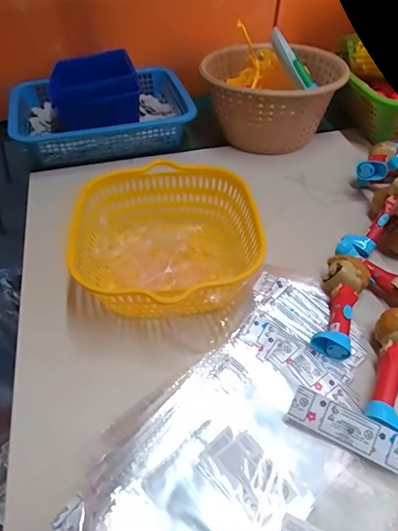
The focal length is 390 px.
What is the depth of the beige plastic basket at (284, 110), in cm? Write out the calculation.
Edges: (199, 71), (350, 71)
Actual size ~ 25.7 cm
Size in the image = 350 - 199 = 151 px
Depth = focal length * actual size / size in the image = 390 * 25.7 / 151 = 66.4 cm
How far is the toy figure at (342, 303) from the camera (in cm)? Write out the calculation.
Edges: (352, 257), (326, 357)
Actual size ~ 10.7 cm
Size in the image = sqrt((352 - 326)**2 + (357 - 257)**2) = 103 px
Depth = focal length * actual size / size in the image = 390 * 10.7 / 103 = 40.5 cm
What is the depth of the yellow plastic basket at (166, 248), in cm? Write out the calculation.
Edges: (67, 238), (266, 238)
Actual size ~ 22.4 cm
Size in the image = 266 - 67 = 199 px
Depth = focal length * actual size / size in the image = 390 * 22.4 / 199 = 43.9 cm
